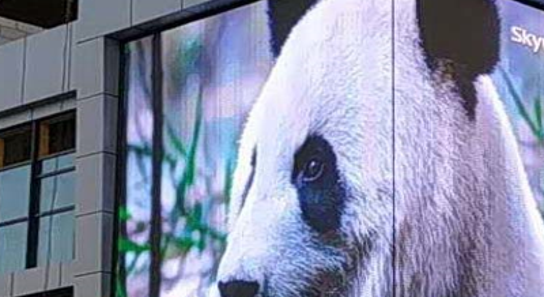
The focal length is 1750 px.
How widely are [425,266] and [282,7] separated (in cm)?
528

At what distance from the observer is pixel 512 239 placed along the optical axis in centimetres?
2826

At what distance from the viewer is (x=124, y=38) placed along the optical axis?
31862 mm

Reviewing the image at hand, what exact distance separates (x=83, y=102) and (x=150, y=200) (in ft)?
8.76

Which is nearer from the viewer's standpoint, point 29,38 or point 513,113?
point 513,113

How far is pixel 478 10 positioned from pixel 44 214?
32.4 feet

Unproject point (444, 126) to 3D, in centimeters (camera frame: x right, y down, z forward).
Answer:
(274, -36, 2782)

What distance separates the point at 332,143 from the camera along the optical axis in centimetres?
2785

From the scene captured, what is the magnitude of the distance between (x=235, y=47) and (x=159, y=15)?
5.95ft

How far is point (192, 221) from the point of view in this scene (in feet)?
96.9

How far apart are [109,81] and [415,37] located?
652cm

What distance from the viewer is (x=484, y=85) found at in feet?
93.7

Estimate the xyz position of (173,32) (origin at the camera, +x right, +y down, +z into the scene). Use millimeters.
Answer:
(-1730, -2044, 30997)

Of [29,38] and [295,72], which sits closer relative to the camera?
[295,72]

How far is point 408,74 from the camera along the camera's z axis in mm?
27631

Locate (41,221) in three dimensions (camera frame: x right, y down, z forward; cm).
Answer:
(-442, 140, 3384)

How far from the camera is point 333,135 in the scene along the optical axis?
91.4 feet

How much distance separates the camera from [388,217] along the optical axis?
26890 mm

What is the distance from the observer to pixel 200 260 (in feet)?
95.8

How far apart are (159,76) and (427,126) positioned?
5.59 m
